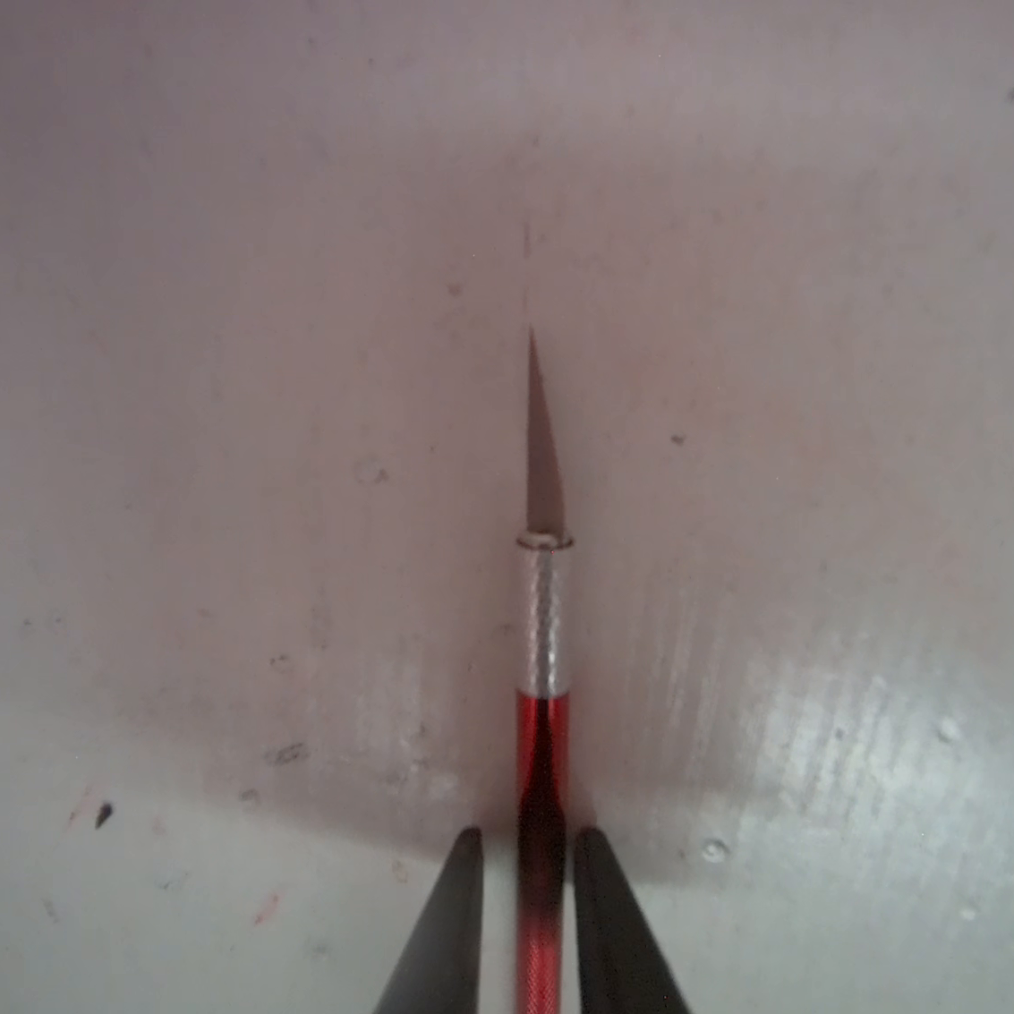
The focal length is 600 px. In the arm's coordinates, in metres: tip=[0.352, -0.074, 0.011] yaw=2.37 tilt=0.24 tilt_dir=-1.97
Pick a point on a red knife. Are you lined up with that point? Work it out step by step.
Red knife: pixel (541, 745)
Going straight down, the gripper lands at: (528, 867)
Offset right in the image ~ 0.002 m
Offset up in the image ~ 0.020 m
Image right, in the arm's axes = (cos(yaw), sin(yaw)) = (cos(2.37), sin(2.37)) = (-0.717, 0.697)
Image up, in the arm's axes = (-sin(yaw), cos(yaw)) = (-0.697, -0.717)
Move = offset right * image right + offset up * image up = 0.002 * (-0.717, 0.697) + 0.020 * (-0.697, -0.717) = (-0.015, -0.013) m
New position = tip + move = (0.352, -0.074) + (-0.015, -0.013) = (0.337, -0.087) m
Distance to move = sqrt((-0.015)**2 + (-0.013)**2) = 0.01985 m
Lined up (within 0.02 m)? 0.01985 < 0.02, so yes
